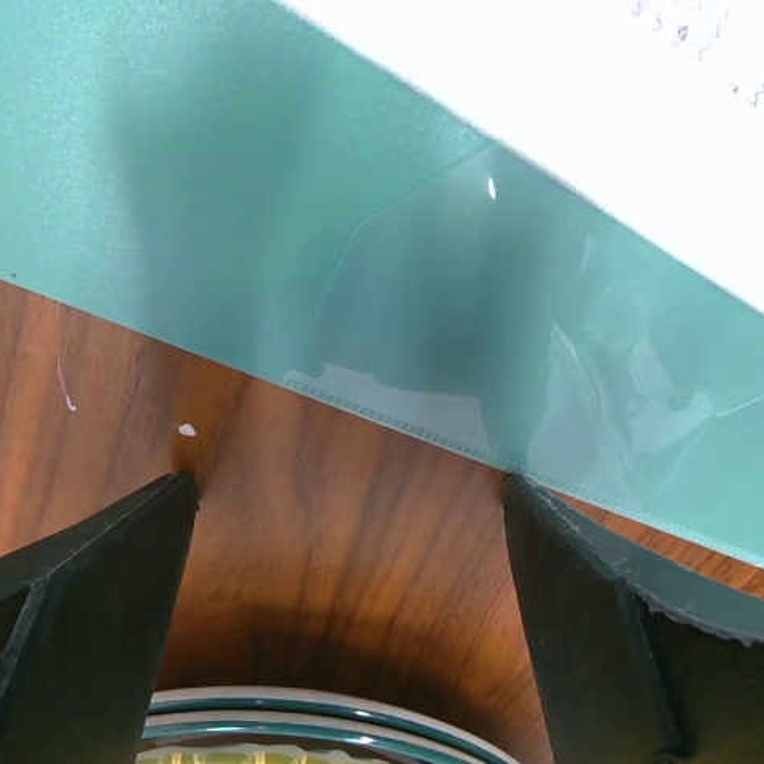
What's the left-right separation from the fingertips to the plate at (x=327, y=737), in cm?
0.6 left
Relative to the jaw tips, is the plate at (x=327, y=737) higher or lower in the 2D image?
lower
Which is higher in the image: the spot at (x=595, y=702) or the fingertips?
the fingertips
